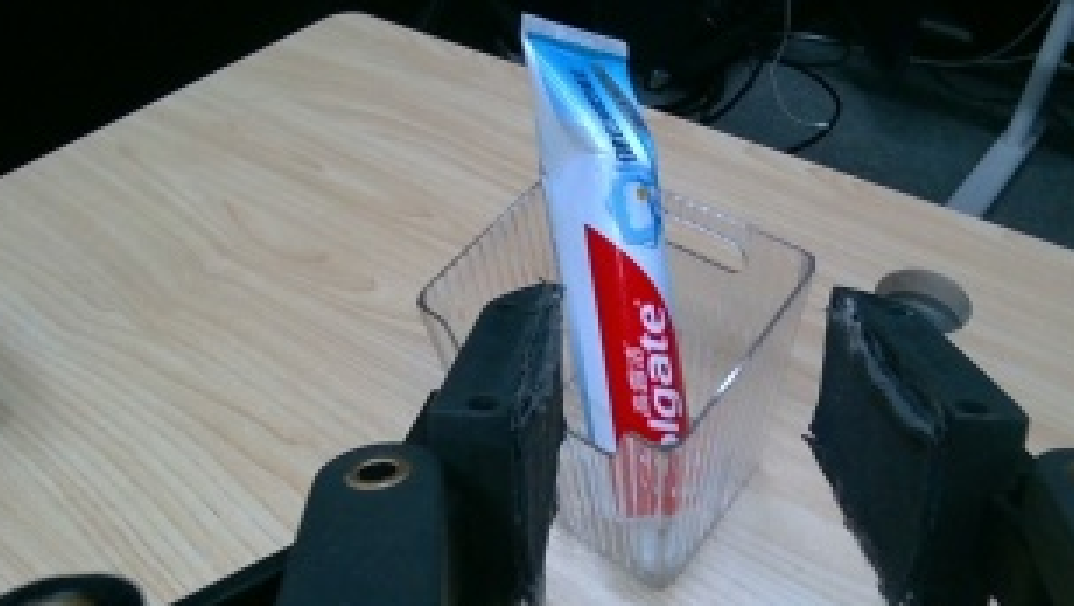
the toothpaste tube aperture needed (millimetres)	37
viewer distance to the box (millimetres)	280
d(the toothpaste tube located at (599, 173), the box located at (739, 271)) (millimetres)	62
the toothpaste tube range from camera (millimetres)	264
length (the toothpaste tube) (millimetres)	175
